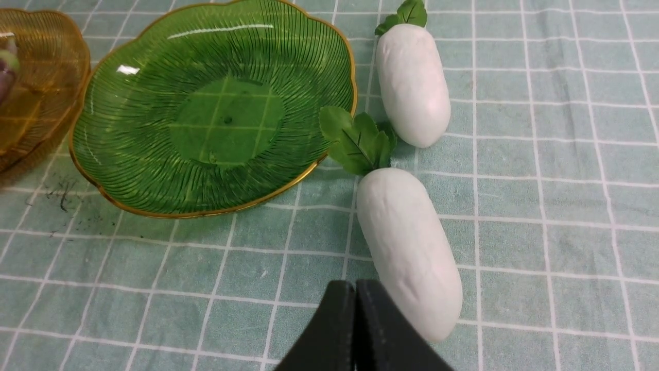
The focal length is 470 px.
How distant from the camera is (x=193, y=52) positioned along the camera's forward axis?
1.523 ft

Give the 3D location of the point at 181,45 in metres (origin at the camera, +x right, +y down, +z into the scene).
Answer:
(-0.155, -0.146, 0.461)

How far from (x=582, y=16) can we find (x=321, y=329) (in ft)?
1.59

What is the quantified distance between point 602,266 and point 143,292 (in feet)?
1.09

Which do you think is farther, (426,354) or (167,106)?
(167,106)

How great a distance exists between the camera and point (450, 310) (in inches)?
11.40

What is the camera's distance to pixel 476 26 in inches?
18.53

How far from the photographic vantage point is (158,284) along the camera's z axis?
0.36 metres

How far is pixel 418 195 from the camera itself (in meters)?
0.32

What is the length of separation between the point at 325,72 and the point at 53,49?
297 mm

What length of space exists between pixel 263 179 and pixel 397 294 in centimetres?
16.3

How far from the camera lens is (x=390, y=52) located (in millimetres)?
396

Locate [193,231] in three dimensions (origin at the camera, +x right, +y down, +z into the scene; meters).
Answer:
(-0.118, 0.030, 0.377)

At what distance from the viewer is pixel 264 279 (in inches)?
13.83

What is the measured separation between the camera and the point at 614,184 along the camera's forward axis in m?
0.36

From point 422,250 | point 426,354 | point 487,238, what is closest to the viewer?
point 426,354

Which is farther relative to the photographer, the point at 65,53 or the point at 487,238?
the point at 65,53

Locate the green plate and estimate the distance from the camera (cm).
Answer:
(216, 113), 44.0 cm
